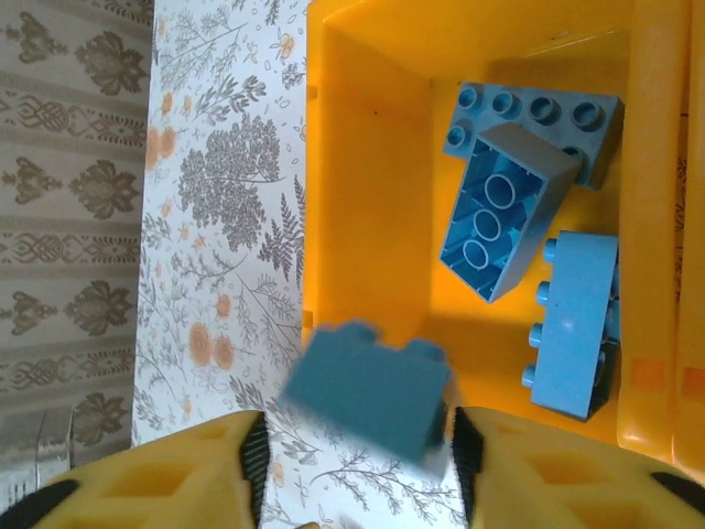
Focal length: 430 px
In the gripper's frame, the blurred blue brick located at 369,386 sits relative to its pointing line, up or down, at 0.4 inches up.
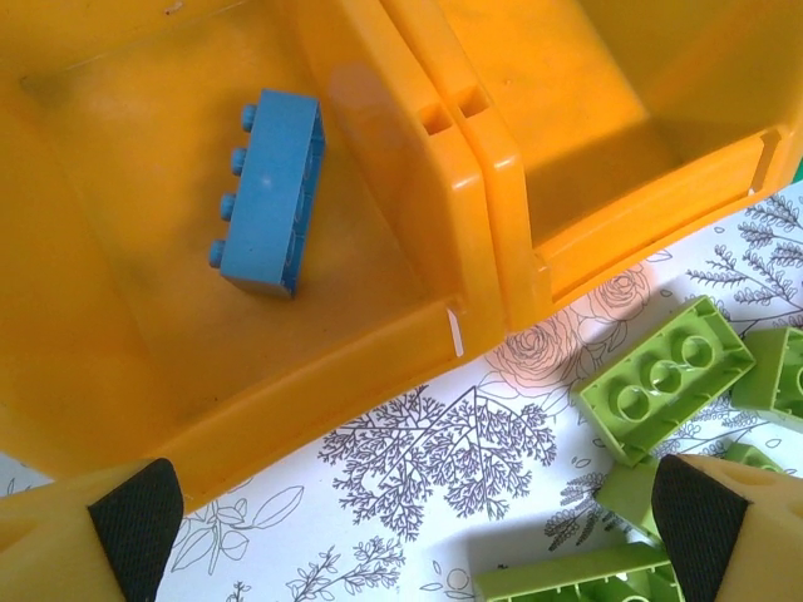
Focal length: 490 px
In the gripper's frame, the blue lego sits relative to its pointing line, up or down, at 1.4 inches up.
